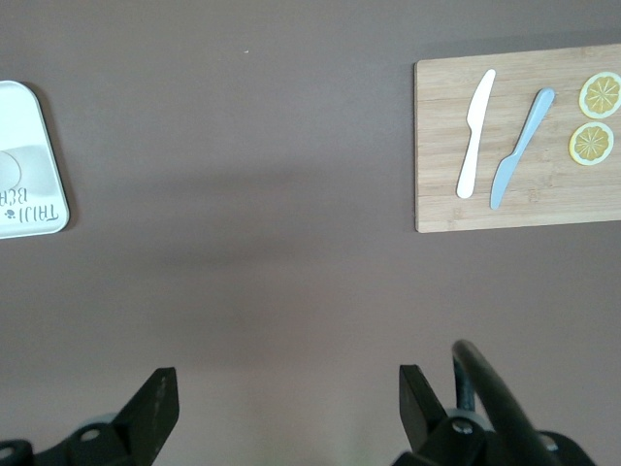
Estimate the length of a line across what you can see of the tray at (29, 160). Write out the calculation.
True span: about 20.8 cm
Edges: (34, 95), (34, 235)
Span in the image = 235 - 95 = 140 px
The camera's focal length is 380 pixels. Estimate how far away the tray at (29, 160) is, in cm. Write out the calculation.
Depth = focal length * true span / span in the image = 380 * 20.8 / 140 = 56.5 cm
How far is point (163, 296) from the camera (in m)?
0.602
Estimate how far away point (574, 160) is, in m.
0.520
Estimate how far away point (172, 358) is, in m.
0.629
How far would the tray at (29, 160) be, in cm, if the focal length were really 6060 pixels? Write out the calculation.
Depth = focal length * true span / span in the image = 6060 * 20.8 / 140 = 900.3 cm
